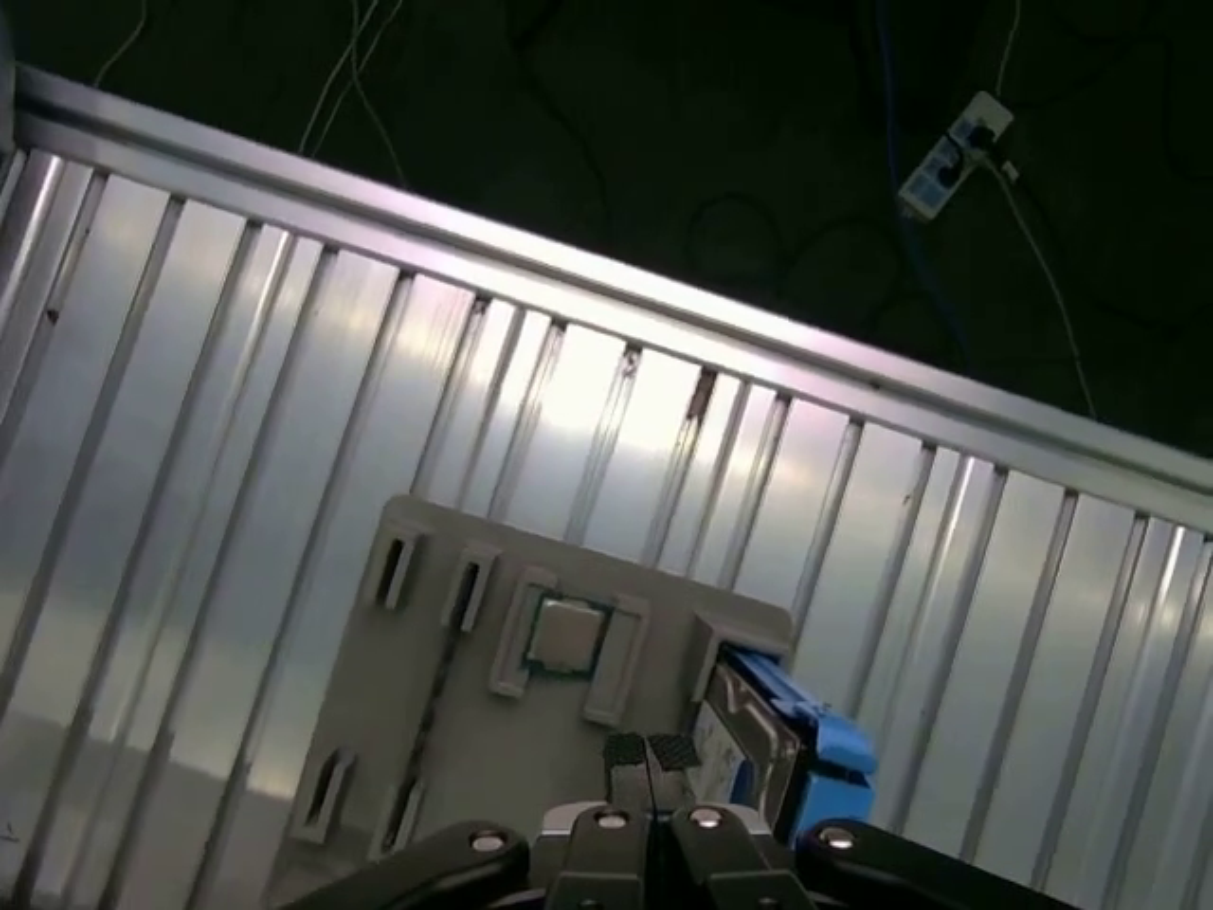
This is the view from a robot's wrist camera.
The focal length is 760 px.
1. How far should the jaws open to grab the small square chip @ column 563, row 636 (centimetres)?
Somewhere near 3 centimetres.
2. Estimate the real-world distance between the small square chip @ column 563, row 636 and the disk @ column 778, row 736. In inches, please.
That's roughly 6 inches.
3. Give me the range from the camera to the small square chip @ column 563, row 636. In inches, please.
14 inches or so.
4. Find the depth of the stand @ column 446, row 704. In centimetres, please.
Depth: 36 centimetres.
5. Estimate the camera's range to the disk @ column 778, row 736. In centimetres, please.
The disk @ column 778, row 736 sits about 24 centimetres away.
